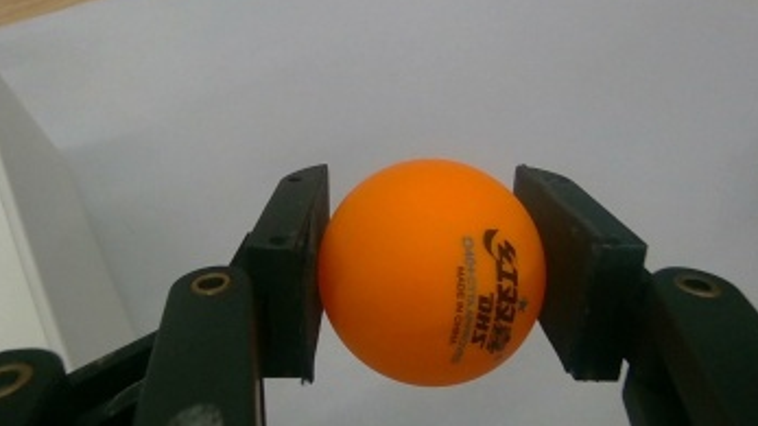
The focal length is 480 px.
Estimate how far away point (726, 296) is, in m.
0.069
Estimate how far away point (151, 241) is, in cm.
22.6
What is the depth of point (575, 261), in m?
0.080
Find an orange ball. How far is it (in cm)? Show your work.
Pixel: (433, 252)
Endpoints: (351, 192), (512, 352)
Span in pixels = √((512 - 351)² + (352 - 192)²) = 227 px
Actual span ≈ 4.1 cm
Depth = focal length · actual span / span in pixels = 480 · 4.1 / 227 = 8.7 cm
